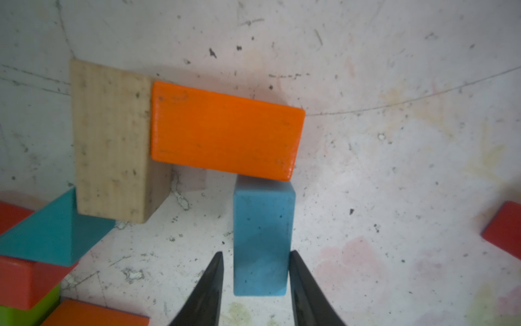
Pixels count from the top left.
Query: Which is closer to your fingertips, the blue brick at <263, 197> or the orange brick at <212, 130>?
Result: The blue brick
